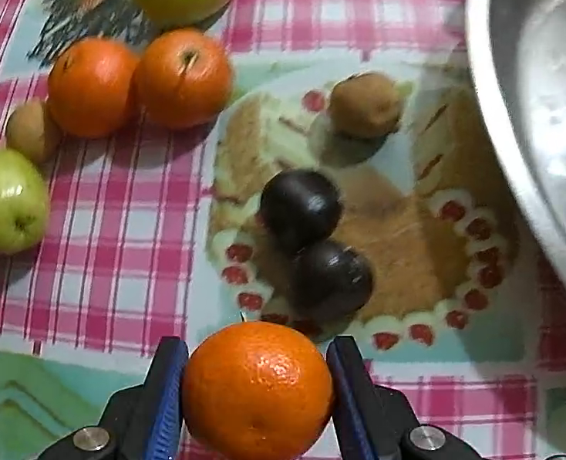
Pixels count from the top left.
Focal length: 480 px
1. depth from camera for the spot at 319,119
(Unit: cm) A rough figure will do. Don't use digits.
Eighteen centimetres
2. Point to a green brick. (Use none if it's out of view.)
none
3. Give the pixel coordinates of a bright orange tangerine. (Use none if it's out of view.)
257,394
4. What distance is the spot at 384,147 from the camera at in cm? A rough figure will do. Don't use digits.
Seventeen centimetres
